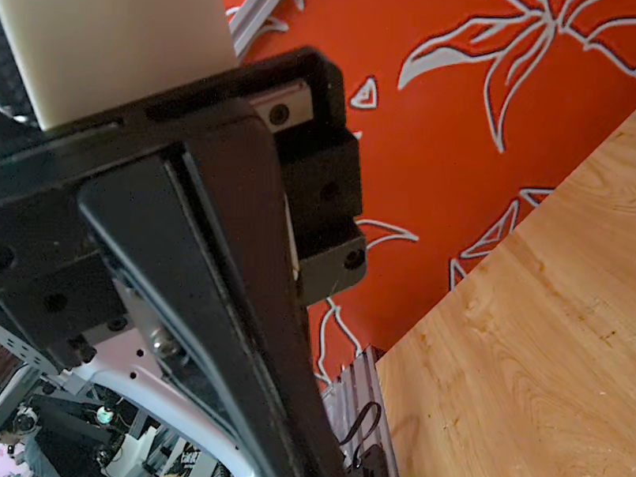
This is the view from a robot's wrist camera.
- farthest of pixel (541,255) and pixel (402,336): Pixel (402,336).
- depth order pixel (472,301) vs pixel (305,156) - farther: Pixel (472,301).
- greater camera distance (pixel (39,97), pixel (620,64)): Pixel (620,64).
